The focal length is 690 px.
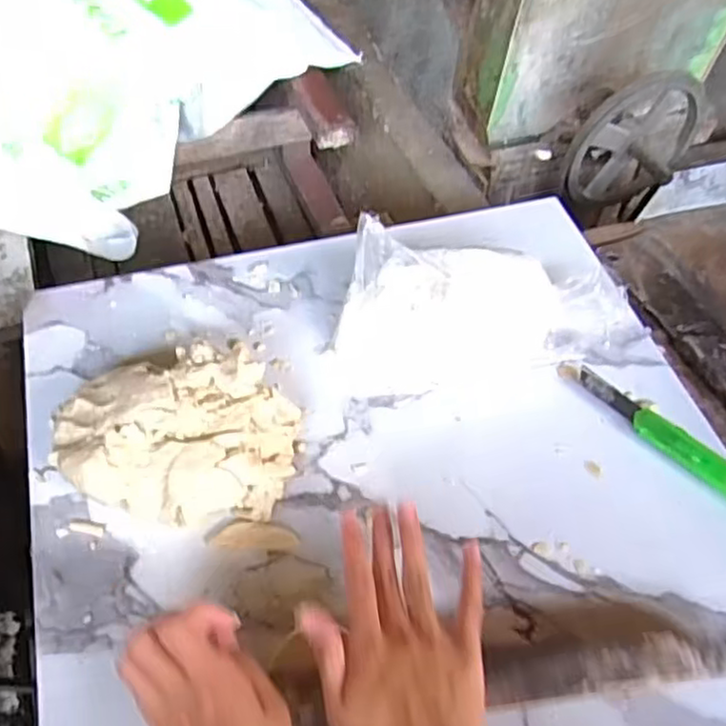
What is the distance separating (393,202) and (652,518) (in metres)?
0.77

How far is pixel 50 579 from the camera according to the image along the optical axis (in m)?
0.43

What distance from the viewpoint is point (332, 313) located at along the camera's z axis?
1.887 ft

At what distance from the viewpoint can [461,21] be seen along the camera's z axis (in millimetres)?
994

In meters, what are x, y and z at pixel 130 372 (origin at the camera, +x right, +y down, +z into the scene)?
(-0.166, 0.007, 0.481)

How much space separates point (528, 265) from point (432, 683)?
313 mm

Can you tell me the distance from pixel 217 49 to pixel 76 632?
80.3 centimetres

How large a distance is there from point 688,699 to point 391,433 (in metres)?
0.25

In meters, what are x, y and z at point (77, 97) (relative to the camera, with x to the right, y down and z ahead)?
(-0.367, -0.339, 0.884)

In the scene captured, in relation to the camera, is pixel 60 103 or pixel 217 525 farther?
pixel 60 103

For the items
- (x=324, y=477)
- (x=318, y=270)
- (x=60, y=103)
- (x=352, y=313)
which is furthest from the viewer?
(x=60, y=103)

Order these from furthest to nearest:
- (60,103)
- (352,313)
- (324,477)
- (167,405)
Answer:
(60,103) → (352,313) → (324,477) → (167,405)

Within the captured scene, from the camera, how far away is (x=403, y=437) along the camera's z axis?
510 mm

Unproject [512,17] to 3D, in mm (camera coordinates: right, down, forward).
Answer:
(180, -420, 871)

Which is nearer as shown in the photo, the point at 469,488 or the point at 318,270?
the point at 469,488

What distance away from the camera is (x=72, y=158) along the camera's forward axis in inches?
35.20

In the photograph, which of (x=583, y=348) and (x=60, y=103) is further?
(x=60, y=103)

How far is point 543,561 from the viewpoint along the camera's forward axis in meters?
0.46

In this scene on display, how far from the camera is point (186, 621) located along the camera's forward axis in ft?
1.16

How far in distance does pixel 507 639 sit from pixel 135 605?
0.23 metres

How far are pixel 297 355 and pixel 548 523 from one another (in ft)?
0.75

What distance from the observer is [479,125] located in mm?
984

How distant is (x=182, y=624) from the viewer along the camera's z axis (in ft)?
1.15
